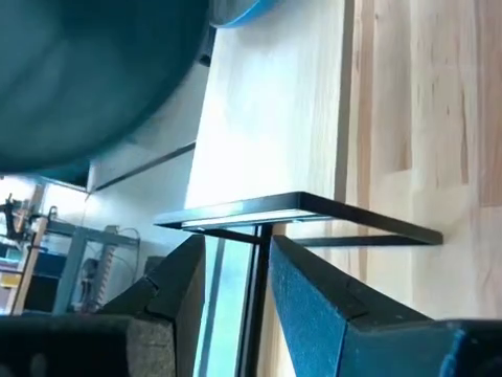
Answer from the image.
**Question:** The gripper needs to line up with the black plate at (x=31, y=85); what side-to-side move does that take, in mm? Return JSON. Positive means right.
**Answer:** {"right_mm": -127}

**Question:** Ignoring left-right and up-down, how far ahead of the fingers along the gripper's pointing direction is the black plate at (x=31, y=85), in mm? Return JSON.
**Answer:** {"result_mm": 131}

